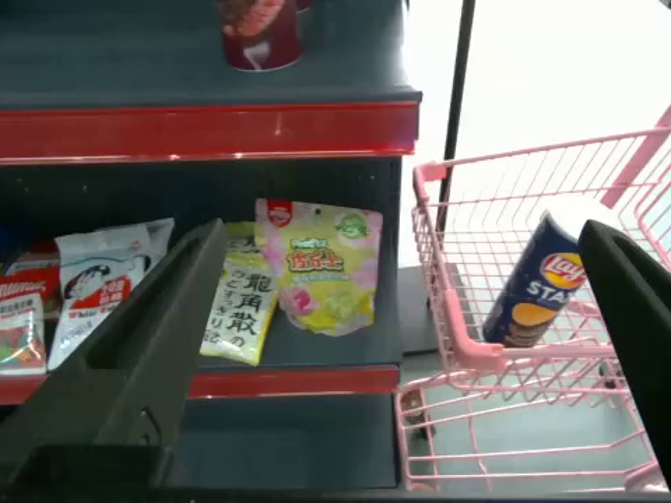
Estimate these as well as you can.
Measured from the camera, point (475,66) is 244 cm away.
From the viewpoint of this photo, point (401,99) is 34 cm away.
Judging by eye, point (190,460) is 97 cm from the camera.
Point (506,137) has a depth from the camera of 206 cm.
Of point (421,453) and point (334,361), nearest the camera position is point (334,361).
Point (236,373) appears at a camera distance of 67 cm.
